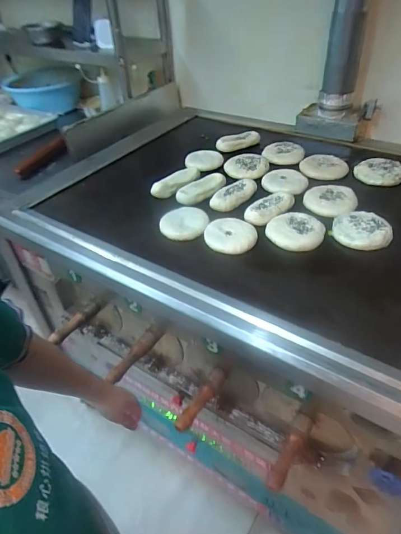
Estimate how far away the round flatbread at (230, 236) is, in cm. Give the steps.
Opposite edges: (203, 235), (257, 235)
Real size ~ 11.8 cm
Size in the image = 257 - 203 = 54 px
Focal length ~ 380 px
Depth = focal length * real size / size in the image = 380 * 11.8 / 54 = 83.0 cm
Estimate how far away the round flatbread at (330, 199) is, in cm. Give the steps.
Opposite edges: (302, 201), (357, 201)
Real size ~ 13.2 cm
Size in the image = 357 - 302 = 55 px
Depth = focal length * real size / size in the image = 380 * 13.2 / 55 = 91.2 cm
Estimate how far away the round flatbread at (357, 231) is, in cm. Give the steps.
Opposite edges: (331, 227), (393, 235)
Real size ~ 13.3 cm
Size in the image = sqrt((393 - 331)**2 + (235 - 227)**2) = 63 px
Depth = focal length * real size / size in the image = 380 * 13.3 / 63 = 80.2 cm
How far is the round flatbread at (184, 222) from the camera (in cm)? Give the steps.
Opposite edges: (159, 223), (208, 223)
Real size ~ 11.5 cm
Size in the image = 208 - 159 = 49 px
Depth = focal length * real size / size in the image = 380 * 11.5 / 49 = 89.2 cm
